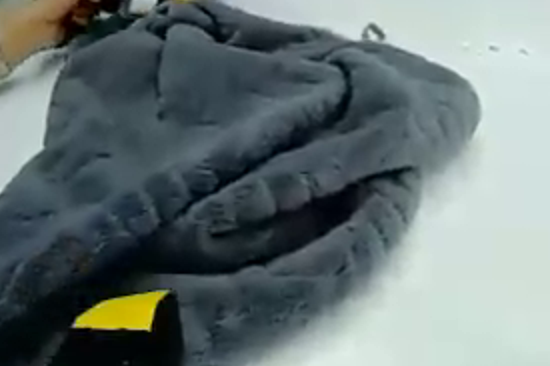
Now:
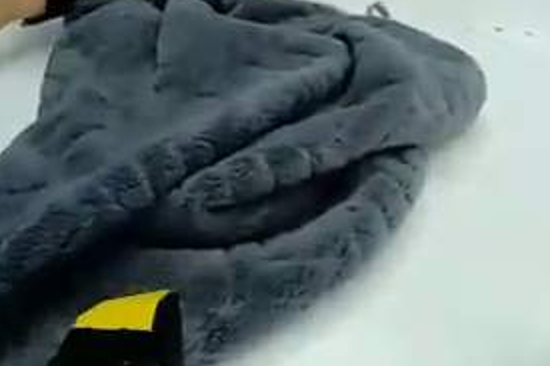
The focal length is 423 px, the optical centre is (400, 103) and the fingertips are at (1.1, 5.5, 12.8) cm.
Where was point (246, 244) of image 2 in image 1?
[250, 267]
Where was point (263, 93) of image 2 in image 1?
[262, 120]
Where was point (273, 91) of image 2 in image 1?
[272, 118]
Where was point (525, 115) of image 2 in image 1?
[520, 132]
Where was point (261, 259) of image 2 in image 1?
[263, 277]
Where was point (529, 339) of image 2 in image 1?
[525, 351]
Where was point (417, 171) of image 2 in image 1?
[412, 192]
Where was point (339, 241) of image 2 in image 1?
[337, 259]
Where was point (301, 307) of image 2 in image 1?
[301, 321]
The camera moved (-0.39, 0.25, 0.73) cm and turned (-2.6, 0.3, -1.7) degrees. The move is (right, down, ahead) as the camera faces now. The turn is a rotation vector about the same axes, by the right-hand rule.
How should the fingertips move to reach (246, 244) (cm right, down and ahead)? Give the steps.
Match in image 1: (250, 267)
Lens distortion: too large to triangulate
Depth: about 14.4 cm
Right of the camera: about -5.7 cm
Down from the camera: about 5.2 cm
From the fingertips = (right, down, depth) - fingertips = (-5.7, 5.2, 14.4) - (1.1, 5.5, 12.8) = (-6.8, -0.3, 1.6) cm
Would closing now pinch that exact spot? no
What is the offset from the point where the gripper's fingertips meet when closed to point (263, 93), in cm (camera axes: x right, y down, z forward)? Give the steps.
Match in image 1: (262, 120)
Lens distortion: small
With the camera's turn undone = (262, 120) rotated by (2.6, -0.3, 1.7) degrees = (259, 97)
Disparity in x = 259 - 263 = -4 px, too small to triangulate
Depth: about 18.9 cm
Right of the camera: about -6.4 cm
Down from the camera: about -0.5 cm
From the fingertips = (right, down, depth) - fingertips = (-6.4, -0.5, 18.9) - (1.1, 5.5, 12.8) = (-7.5, -6.0, 6.1) cm
Would closing now pinch that exact spot? no
